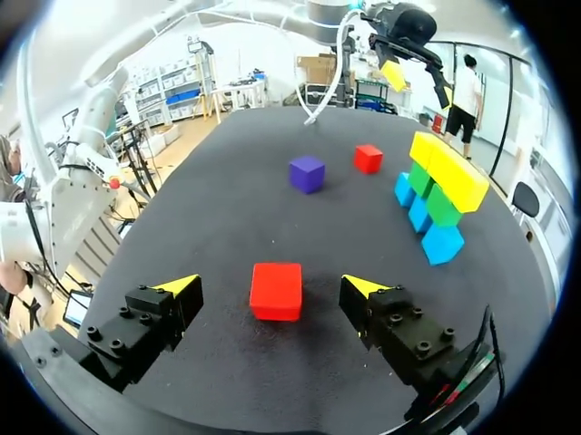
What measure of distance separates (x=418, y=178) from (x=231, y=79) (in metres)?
4.287

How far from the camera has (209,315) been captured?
0.120 metres

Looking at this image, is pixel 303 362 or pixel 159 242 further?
pixel 159 242

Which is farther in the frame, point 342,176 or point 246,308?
point 342,176

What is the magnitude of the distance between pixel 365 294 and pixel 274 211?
13.8 centimetres

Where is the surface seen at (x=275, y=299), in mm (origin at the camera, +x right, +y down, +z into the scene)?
(-2, 46, 93)

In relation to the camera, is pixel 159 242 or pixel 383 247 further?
pixel 159 242

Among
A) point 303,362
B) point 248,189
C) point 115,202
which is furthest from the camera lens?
point 115,202

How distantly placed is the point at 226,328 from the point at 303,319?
0.178 feet

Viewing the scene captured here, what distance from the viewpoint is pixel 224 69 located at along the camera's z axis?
309.4 centimetres

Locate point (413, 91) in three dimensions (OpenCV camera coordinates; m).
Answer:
(3.124, -2.773, 2.965)

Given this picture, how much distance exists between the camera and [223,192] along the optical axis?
23.0cm

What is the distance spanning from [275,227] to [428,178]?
0.160m

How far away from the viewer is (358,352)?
0.093 metres

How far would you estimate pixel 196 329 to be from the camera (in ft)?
0.364

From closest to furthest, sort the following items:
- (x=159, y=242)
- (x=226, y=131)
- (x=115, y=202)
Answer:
(x=159, y=242)
(x=226, y=131)
(x=115, y=202)

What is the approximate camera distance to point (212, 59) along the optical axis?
2.880 metres

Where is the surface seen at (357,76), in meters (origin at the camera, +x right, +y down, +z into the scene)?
(1.675, -2.882, 3.098)

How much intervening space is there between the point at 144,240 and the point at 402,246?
27.0cm

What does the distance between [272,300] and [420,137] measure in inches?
7.58

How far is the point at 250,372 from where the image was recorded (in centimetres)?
8.9

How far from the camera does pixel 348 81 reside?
1.915 meters

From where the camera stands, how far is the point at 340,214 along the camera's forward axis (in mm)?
191
